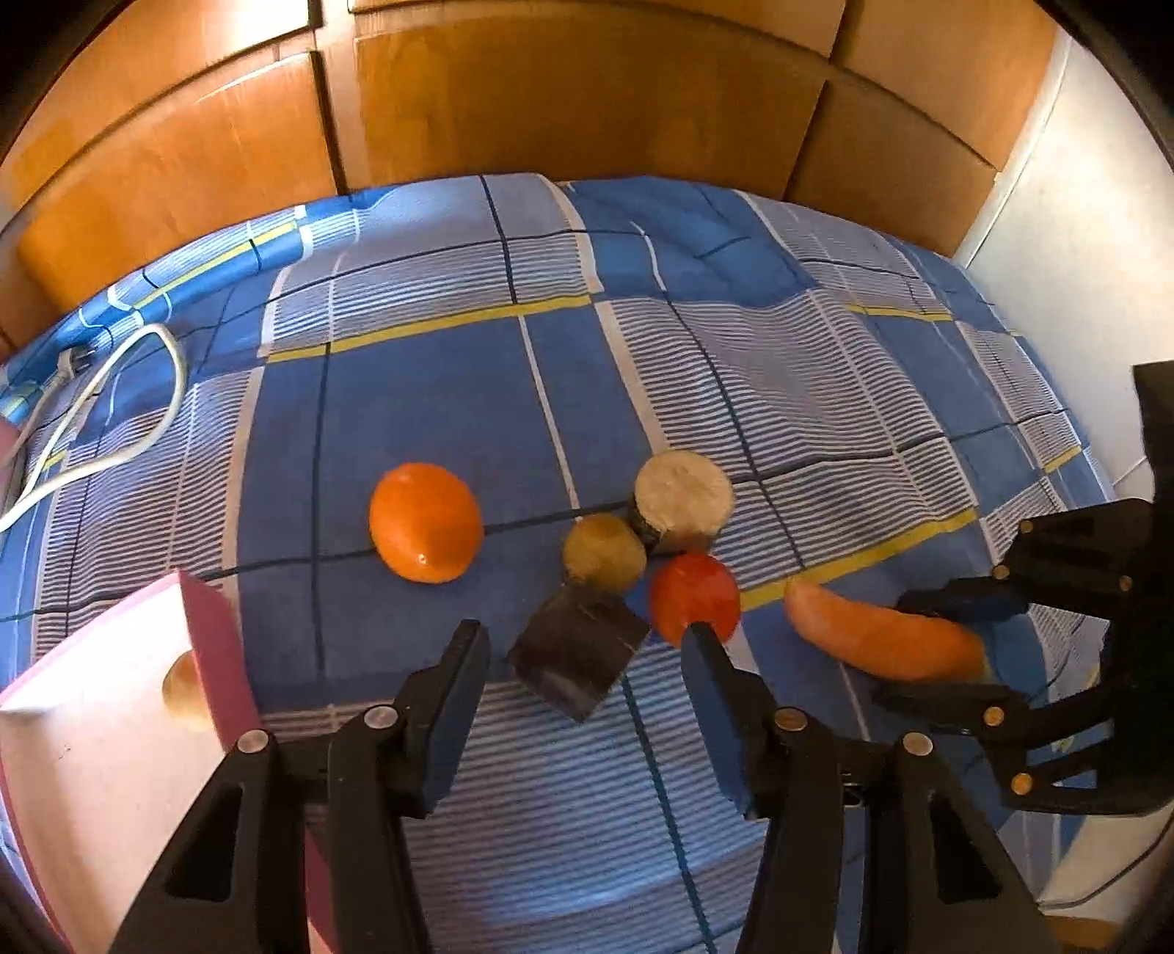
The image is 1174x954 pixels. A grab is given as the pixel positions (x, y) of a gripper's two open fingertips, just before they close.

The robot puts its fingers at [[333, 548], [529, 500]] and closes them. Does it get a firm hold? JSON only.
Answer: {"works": true}

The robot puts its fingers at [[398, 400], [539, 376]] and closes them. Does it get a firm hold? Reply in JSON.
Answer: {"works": false, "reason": "misses"}

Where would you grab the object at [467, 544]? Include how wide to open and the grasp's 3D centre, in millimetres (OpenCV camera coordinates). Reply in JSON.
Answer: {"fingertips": [[354, 572], [506, 495]], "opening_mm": 56, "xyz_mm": [-49, 7, 138]}

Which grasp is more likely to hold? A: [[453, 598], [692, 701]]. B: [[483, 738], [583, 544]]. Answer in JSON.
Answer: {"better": "A", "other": "blocked"}

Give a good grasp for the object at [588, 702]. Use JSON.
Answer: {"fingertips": [[504, 604], [642, 702]]}

